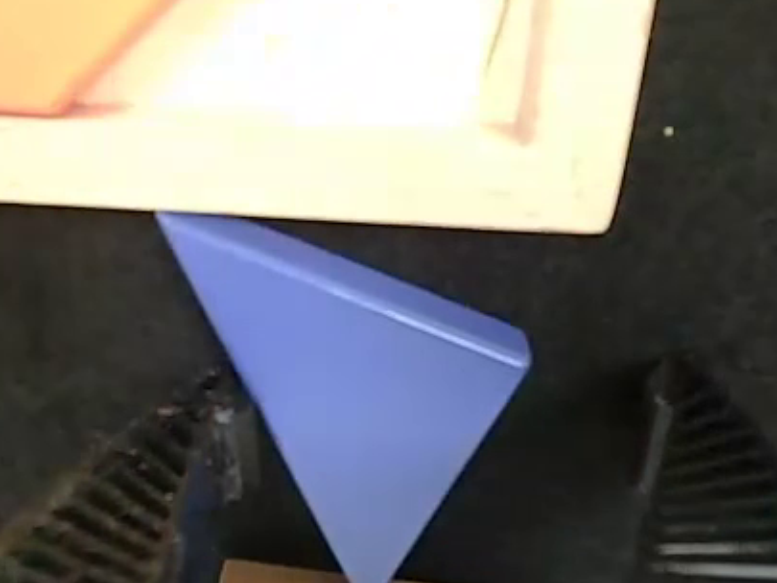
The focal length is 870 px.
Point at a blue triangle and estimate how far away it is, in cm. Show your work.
Location: (378, 380)
Opposite edges: (264, 410), (461, 306)
Span in pixels = √((461 - 264)² + (410 - 306)²) = 223 px
Real span ≈ 2.9 cm
Distance from the camera = focal length · real span / span in pixels = 870 · 2.9 / 223 = 11.3 cm
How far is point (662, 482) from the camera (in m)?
0.098
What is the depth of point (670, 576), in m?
0.088
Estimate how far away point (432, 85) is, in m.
0.100
